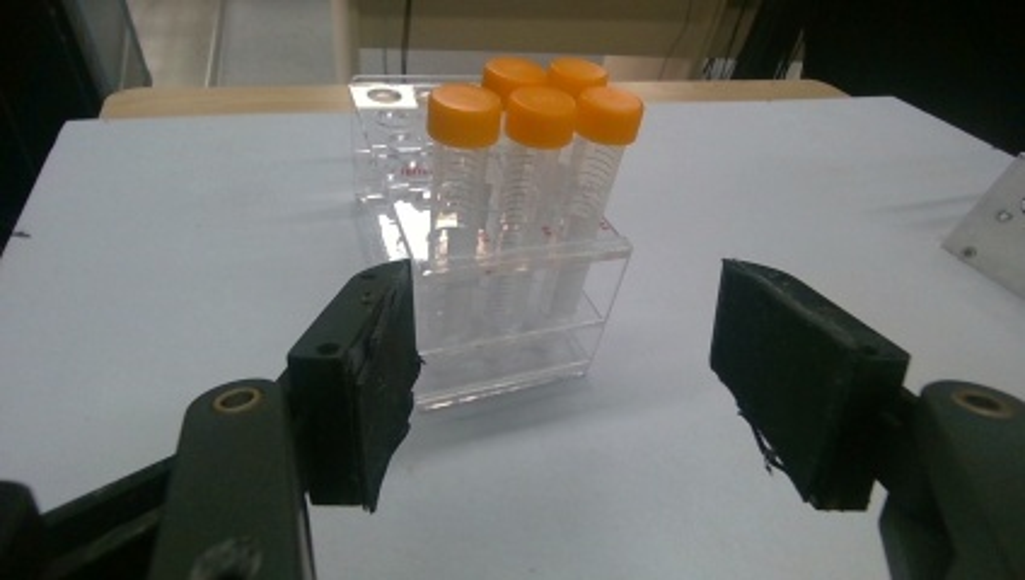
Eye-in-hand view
To grasp the orange cap near [465, 105], what opening width is needed in cm? A rough figure will do.
Answer:
Maybe 2 cm.
Find the distance between the orange-capped tube near [574, 73] and the camera. Give it in cm. A rough figure will do.
Answer:
The orange-capped tube near [574, 73] sits about 17 cm away.
distance from camera to the orange cap near [465, 105] in cm? A rough figure will do.
Answer:
The orange cap near [465, 105] sits about 14 cm away.
